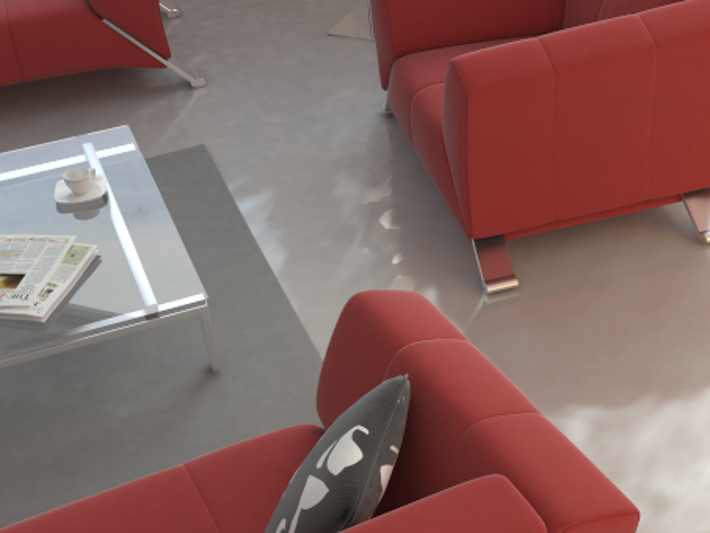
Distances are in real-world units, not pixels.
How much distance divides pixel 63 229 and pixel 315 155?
1.12m

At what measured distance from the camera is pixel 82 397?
392cm

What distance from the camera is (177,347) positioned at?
407cm

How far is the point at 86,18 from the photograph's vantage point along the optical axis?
5248 mm

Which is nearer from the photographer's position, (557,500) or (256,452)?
(557,500)

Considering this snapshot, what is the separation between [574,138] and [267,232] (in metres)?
1.09

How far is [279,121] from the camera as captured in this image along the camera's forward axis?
5196mm

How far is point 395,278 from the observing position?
4264 millimetres

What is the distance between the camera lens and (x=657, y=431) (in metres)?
3.54

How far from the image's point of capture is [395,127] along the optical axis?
5.07 m

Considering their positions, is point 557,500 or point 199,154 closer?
point 557,500

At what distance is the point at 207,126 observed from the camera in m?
5.22

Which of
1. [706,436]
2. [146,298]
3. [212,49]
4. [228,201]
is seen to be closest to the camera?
[706,436]

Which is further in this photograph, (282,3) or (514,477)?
(282,3)

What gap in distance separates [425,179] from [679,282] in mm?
1042

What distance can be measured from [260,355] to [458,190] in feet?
2.46

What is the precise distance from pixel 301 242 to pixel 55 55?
1.38 m

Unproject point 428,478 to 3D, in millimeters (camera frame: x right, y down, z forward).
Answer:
(140, 406, 2643)

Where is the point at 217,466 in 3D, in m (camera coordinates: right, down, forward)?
(-0.29, 0.43, 3.02)

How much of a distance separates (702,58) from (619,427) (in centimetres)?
113

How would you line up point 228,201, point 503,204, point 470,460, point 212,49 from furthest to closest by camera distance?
point 212,49, point 228,201, point 503,204, point 470,460

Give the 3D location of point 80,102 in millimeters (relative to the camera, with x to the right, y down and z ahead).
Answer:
(-1031, -618, 5483)

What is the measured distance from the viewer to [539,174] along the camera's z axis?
4080 mm
